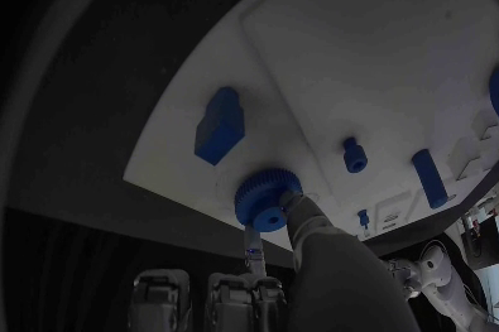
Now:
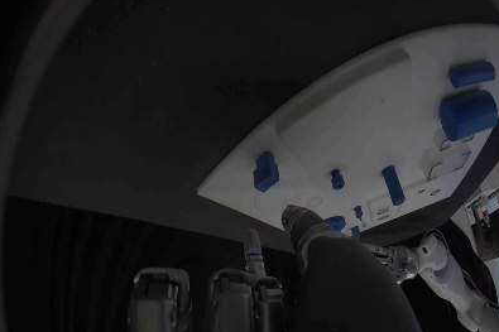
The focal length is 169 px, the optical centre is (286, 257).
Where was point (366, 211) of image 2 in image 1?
[373, 217]
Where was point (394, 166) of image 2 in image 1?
[430, 150]
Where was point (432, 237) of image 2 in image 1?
[438, 250]
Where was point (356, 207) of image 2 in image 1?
[361, 212]
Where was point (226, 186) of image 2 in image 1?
[169, 165]
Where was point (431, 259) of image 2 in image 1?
[436, 274]
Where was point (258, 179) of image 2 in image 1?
[207, 139]
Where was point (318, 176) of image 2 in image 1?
[323, 150]
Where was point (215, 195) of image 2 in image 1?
[156, 181]
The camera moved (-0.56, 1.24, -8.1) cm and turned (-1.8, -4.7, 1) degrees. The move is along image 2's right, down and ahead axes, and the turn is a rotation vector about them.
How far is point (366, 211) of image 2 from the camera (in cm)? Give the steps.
Same point in image 1: (373, 217)
Lens distortion: too large to triangulate
Depth: about 31.8 cm
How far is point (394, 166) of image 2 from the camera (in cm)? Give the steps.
Same point in image 1: (430, 150)
Lens distortion: too large to triangulate
Depth: about 17.1 cm
